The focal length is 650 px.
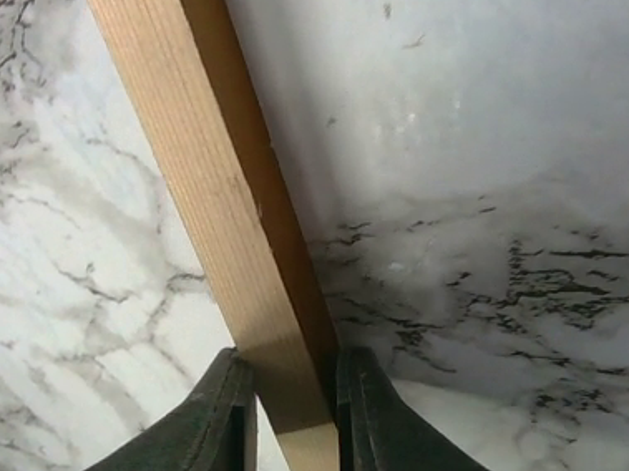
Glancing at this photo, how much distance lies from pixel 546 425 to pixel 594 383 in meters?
0.02

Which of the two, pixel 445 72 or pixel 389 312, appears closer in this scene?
pixel 445 72

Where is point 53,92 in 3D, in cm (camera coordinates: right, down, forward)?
(-6.3, -3.4, 16.0)

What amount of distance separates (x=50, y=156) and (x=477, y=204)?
117 mm

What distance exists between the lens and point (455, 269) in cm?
12.4

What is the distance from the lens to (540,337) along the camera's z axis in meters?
0.12

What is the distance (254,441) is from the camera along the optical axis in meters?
0.13

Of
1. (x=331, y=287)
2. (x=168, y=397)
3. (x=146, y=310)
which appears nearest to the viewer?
(x=331, y=287)

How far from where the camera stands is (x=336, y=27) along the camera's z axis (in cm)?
11.1

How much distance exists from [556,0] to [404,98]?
0.03 m

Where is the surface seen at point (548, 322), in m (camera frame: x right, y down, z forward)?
(0.043, 0.016, 0.118)

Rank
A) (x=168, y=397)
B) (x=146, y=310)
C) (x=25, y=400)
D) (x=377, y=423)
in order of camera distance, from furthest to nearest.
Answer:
1. (x=25, y=400)
2. (x=168, y=397)
3. (x=146, y=310)
4. (x=377, y=423)

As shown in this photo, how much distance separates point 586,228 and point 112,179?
4.48 inches

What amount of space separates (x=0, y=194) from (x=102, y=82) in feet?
0.24

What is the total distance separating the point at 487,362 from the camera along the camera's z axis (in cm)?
13.1

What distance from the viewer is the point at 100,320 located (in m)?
0.21

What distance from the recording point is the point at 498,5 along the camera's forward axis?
9.5 centimetres

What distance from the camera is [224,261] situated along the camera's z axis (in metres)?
0.12

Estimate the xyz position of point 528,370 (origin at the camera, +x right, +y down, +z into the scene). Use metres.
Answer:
(0.042, 0.027, 0.127)

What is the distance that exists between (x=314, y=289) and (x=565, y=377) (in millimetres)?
54

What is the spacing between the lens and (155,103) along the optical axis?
114 mm

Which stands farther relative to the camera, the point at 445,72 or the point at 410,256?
the point at 410,256

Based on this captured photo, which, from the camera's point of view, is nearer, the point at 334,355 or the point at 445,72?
the point at 445,72
